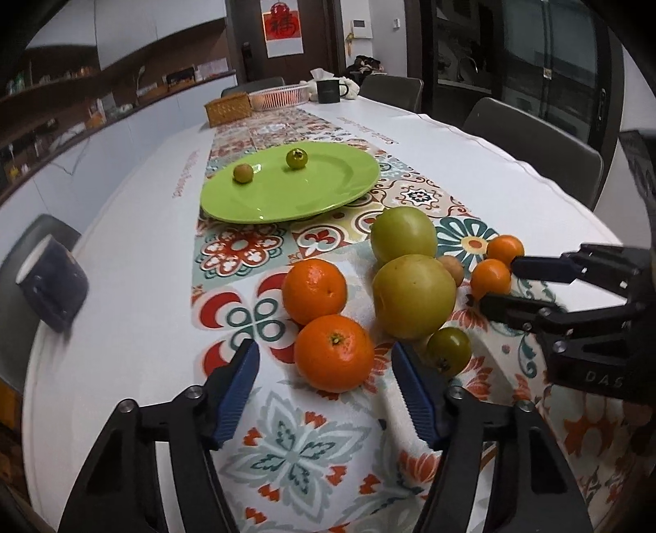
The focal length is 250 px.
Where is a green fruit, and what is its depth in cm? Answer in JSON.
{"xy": [413, 287], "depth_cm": 12.1}
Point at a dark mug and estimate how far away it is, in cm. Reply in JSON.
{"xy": [329, 89], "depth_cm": 72.3}
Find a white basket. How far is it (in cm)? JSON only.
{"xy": [290, 95], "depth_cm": 73.8}
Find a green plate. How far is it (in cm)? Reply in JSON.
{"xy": [338, 173], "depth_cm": 29.6}
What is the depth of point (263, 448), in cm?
11.0
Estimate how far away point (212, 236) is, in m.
0.24
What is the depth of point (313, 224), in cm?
23.6
